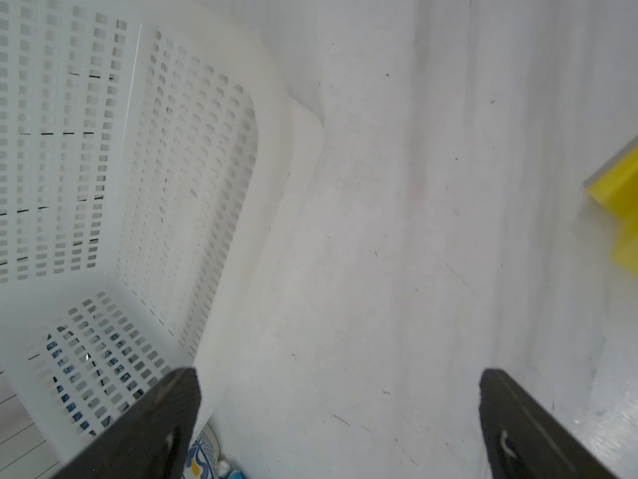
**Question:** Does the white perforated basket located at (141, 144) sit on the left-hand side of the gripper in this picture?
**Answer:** yes

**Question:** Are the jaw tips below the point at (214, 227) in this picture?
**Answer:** yes

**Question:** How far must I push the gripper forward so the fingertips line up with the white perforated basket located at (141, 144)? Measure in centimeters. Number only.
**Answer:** 24.8

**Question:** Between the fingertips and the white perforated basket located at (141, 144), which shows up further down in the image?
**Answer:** the fingertips

